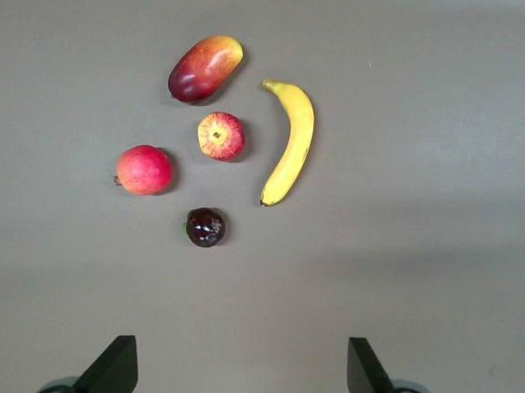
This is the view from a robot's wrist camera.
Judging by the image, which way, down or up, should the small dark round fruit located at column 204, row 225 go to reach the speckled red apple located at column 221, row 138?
up

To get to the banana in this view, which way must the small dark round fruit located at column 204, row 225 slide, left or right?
right

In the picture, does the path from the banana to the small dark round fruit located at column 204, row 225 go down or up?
down

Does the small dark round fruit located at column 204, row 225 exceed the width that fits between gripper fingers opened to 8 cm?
No.

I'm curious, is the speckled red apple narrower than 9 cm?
Yes.

